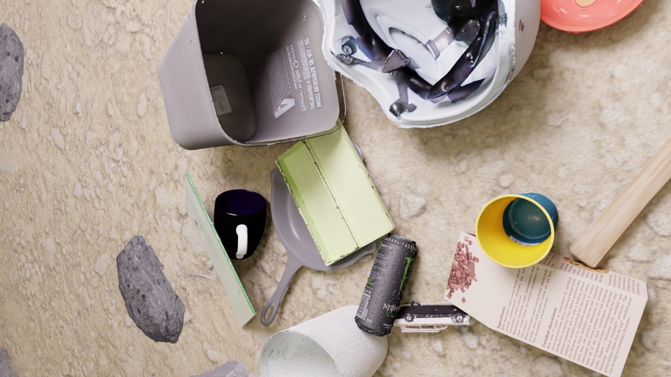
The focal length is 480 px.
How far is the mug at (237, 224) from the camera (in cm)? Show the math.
Opposite edges: (240, 189), (240, 259)
Physical size: about 11.6 cm
Apparent size = 259 - 189 = 70 px
Depth = focal length * physical size / apparent size = 480 * 11.6 / 70 = 79.5 cm
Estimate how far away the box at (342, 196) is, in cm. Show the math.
Opposite edges: (306, 138), (361, 248)
Physical size: about 18.0 cm
Apparent size = sqrt((361 - 306)^2 + (248 - 138)^2) = 123 px
Depth = focal length * physical size / apparent size = 480 * 18.0 / 123 = 70.2 cm
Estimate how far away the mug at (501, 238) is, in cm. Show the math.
Opposite edges: (475, 225), (557, 225)
Physical size: about 9.3 cm
Apparent size = 557 - 475 = 82 px
Depth = focal length * physical size / apparent size = 480 * 9.3 / 82 = 54.4 cm
